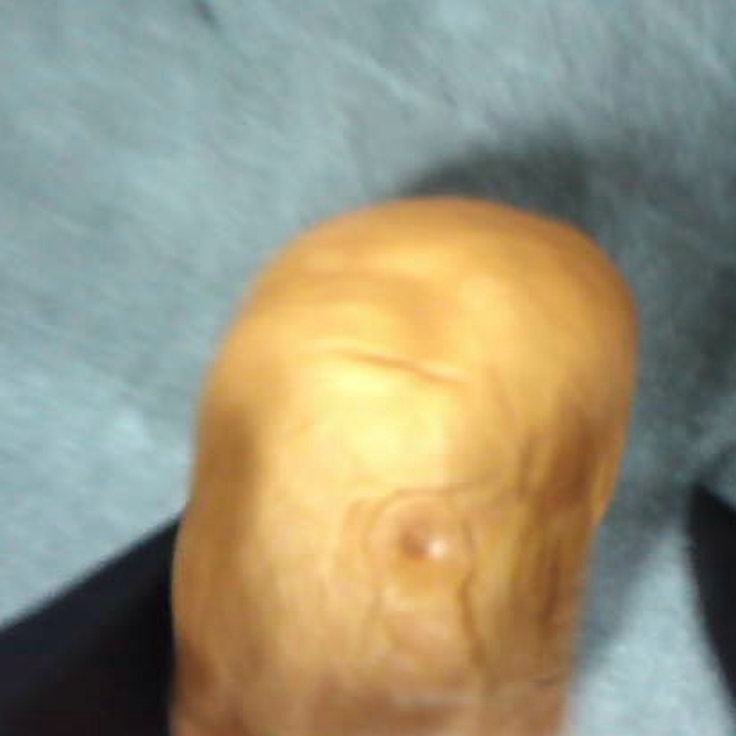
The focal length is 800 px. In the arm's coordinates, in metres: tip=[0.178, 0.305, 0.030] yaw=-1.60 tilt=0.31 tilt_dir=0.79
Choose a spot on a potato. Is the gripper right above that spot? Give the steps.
Potato: at (409, 488)
Spot straight below the gripper: (464, 516)
Gap right in the picture ≈ 0.004 m
Gap up in the picture ≈ 0.021 m
Picture right, in the arm's axes = (cos(yaw), sin(yaw)) = (cos(-1.60), sin(-1.60)) = (-0.029, -1.000)
Picture up, in the arm's axes = (-sin(yaw), cos(yaw)) = (1.000, -0.029)
Move = gap right × picture right + gap up × picture up = 0.004 × (-0.029, -1.000) + 0.021 × (1.000, -0.029) = (0.021, -0.005) m
Target = tip + move = (0.178, 0.305) + (0.021, -0.005) = (0.199, 0.300) m
Length of the move = √(0.021² + (-0.005)²) = 0.022 m
Lined up (within 0.02 m)? 0.022 ≥ 0.02, so no
